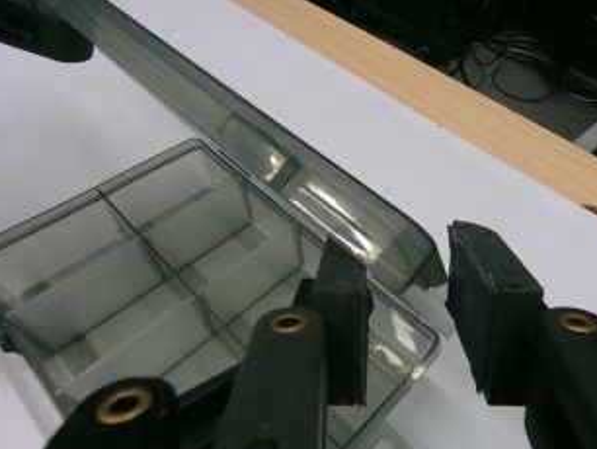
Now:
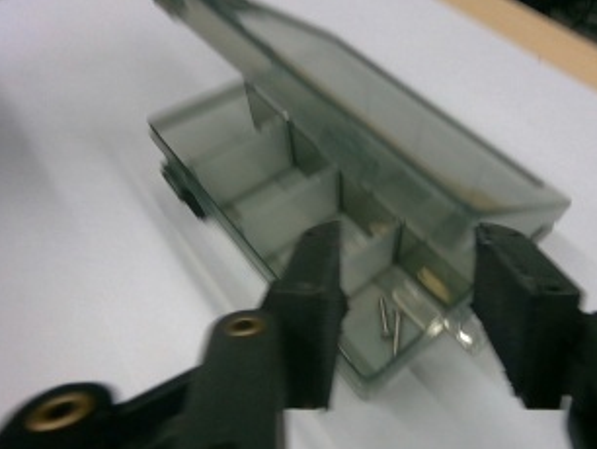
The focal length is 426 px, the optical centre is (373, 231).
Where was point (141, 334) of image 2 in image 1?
out of view
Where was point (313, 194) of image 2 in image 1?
[170, 328]
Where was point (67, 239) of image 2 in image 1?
out of view
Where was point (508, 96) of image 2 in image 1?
[407, 170]
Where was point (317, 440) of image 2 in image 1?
out of view
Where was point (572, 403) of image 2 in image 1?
on the gripper
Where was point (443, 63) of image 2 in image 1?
[340, 136]
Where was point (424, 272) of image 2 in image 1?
hidden
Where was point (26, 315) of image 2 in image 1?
out of view
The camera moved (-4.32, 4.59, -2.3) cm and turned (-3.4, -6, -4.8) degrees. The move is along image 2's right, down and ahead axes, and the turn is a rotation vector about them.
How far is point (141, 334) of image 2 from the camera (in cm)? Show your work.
In image 1: out of view, so can't triangulate
Depth by eye ≈ 21.4 cm
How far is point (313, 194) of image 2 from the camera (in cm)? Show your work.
In image 1: (170, 328)
Lens distortion: small
Corrected for the turn = (170, 328) rotated by (3.4, 6, 4.8) degrees = (218, 284)
Shift in x = 218 - 313 = -95 px
Pixels from centre = 218 - 373 = -155 px
Depth = (focal length · move right - pixels from centre · move ahead) / shift = (426 · (-4.32) - (-155) · (-2.3)) / (-95) = (-1840.32 - 356.5) / (-95) = -2196.82 / (-95) = 23.1 cm
